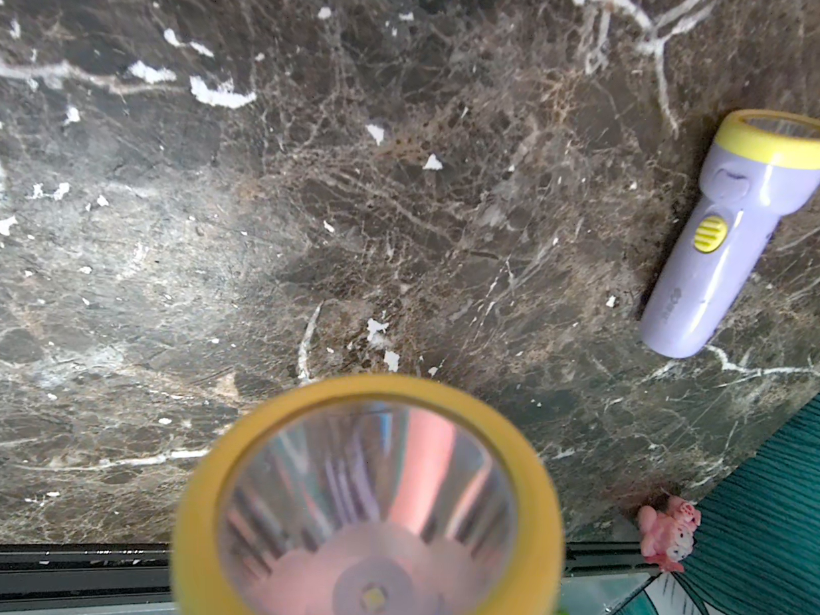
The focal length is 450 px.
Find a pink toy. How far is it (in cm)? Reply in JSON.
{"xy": [668, 530], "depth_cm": 43.5}
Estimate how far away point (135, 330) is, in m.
0.195
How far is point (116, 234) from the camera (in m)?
0.171
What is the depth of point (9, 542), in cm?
24.4
